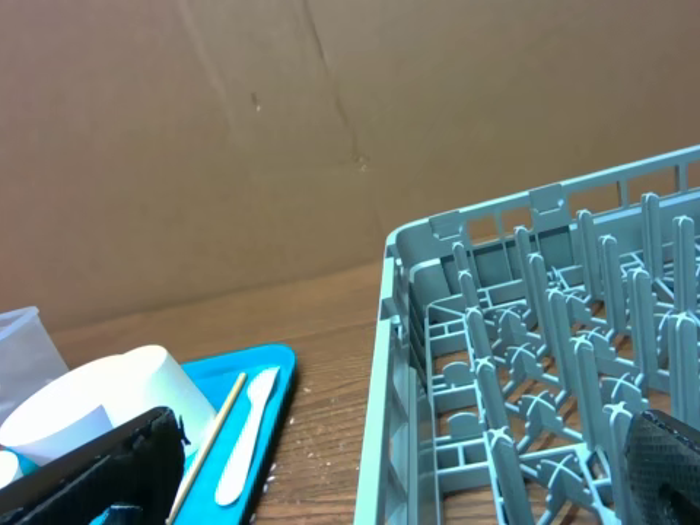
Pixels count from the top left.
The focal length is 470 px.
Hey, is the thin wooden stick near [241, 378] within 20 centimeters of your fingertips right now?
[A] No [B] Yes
A
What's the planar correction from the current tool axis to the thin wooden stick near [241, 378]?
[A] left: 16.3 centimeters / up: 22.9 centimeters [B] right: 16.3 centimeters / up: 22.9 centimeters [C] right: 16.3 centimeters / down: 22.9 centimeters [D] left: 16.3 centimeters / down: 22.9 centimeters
D
